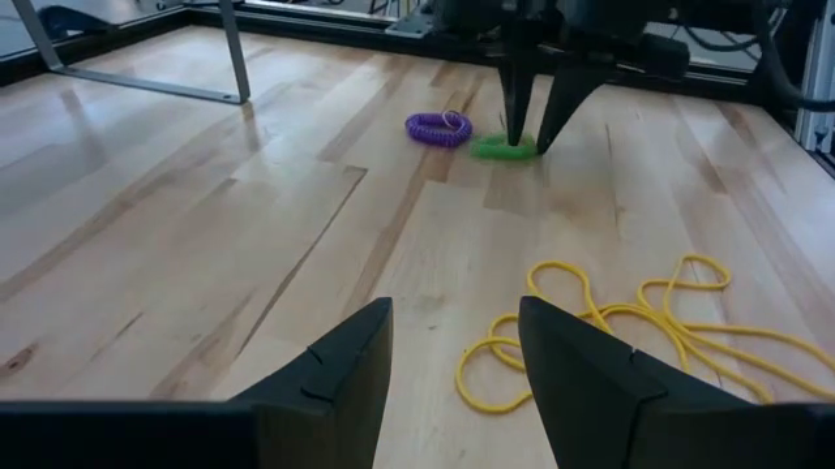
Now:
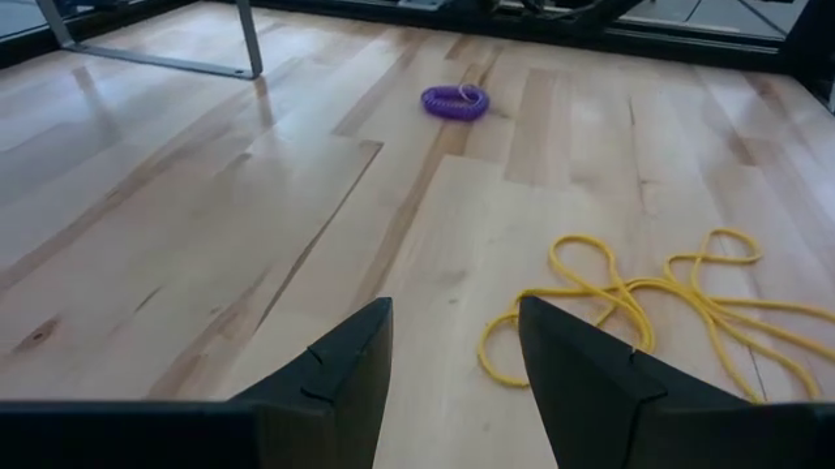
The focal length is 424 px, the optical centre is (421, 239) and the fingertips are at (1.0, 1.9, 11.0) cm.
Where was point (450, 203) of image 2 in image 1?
[432, 230]
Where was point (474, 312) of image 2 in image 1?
[453, 338]
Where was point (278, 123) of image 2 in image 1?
[265, 147]
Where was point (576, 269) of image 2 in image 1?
[552, 294]
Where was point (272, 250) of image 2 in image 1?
[255, 275]
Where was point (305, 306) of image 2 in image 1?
[287, 332]
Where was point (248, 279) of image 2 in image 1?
[230, 304]
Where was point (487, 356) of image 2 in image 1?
[464, 382]
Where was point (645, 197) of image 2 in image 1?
[621, 224]
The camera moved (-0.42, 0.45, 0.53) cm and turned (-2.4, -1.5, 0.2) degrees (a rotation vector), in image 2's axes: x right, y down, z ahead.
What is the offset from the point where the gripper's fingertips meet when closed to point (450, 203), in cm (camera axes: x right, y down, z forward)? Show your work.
Match in image 1: (432, 230)
Lens distortion: small
With the camera's turn undone = (432, 230) rotated by (2.4, 1.5, -0.2) degrees = (443, 212)
Shift in y = 212 - 203 = 9 px, too small to triangulate
Depth by eye ~ 25.6 cm
Right of the camera = (x - centre x) * depth / focal length = (450 - 421) * 25.6 / 424 = 1.8 cm
Down from the camera = (y - centre y) * depth / focal length = (203 - 239) * 25.6 / 424 = -2.2 cm
Offset = (right, down, depth) - fingertips = (1.8, -2.2, 25.6) - (1.0, 1.9, 11.0) = (0.8, -4.1, 14.6) cm
If I closed now, would that point be between the fingertips? no
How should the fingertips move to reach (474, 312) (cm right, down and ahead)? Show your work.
Match in image 1: (453, 338)
Lens distortion: small
With the camera's turn undone = (453, 338) rotated by (2.4, 1.5, -0.2) degrees = (464, 320)
Shift in x = 464 - 474 = -10 px
Pixels from centre = 464 - 421 = 43 px
Depth = (focal length * move right - pixels from centre * move ahead) / shift = (424 * (-0.42) - 43 * 0.53) / (-10) = (-178.08 - 22.79) / (-10) = -200.87 / (-10) = 20.1 cm
Right of the camera = (x - centre x) * depth / focal length = (474 - 421) * 20.1 / 424 = 2.5 cm
Down from the camera = (y - centre y) * depth / focal length = (312 - 239) * 20.1 / 424 = 3.5 cm
Offset = (right, down, depth) - fingertips = (2.5, 3.5, 20.1) - (1.0, 1.9, 11.0) = (1.5, 1.6, 9.1) cm
If I closed now, would that point be between the fingertips? no
